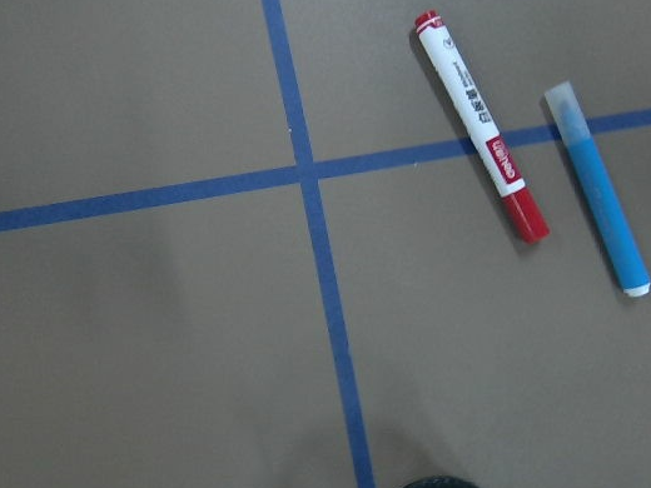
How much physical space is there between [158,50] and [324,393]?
0.209 metres

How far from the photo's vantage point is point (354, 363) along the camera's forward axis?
1.061ft

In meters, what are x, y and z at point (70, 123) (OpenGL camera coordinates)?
(-0.135, 0.064, -0.312)

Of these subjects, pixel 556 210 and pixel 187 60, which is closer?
pixel 187 60

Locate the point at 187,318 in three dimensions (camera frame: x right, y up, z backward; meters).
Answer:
(-0.074, -0.040, -0.313)

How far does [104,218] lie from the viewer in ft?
1.019

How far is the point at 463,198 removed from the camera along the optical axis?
33.8cm

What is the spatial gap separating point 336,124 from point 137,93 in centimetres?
10.9

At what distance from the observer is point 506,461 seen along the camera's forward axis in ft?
1.087

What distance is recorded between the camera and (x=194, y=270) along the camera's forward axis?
315 mm

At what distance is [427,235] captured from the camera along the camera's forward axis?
1.094 feet

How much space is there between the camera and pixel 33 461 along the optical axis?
29.8cm

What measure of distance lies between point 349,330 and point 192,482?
0.382ft

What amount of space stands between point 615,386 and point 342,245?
185 mm

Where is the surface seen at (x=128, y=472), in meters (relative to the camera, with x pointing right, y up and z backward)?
(-0.104, -0.120, -0.304)

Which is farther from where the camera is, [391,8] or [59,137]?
[391,8]

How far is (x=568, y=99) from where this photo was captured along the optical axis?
1.105 feet

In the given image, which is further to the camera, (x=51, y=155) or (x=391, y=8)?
(x=391, y=8)

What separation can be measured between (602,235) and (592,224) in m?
0.010

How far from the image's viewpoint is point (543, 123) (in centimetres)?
34.7

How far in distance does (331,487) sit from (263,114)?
0.210 metres
